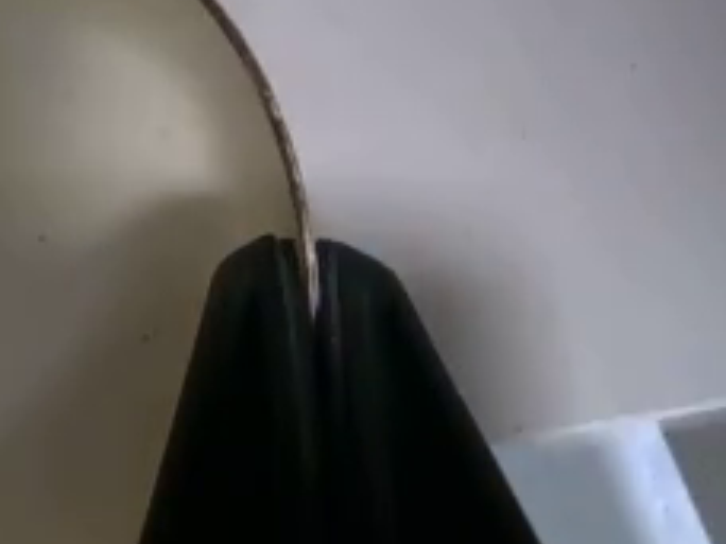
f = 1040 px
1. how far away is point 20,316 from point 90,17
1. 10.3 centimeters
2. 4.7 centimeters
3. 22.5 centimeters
2
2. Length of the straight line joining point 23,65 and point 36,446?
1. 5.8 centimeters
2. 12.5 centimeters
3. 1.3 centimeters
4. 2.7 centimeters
1
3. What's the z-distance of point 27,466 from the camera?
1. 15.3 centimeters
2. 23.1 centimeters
1
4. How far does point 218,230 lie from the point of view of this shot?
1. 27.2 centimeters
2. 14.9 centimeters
2
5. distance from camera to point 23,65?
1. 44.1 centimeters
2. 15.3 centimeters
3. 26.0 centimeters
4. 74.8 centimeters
2
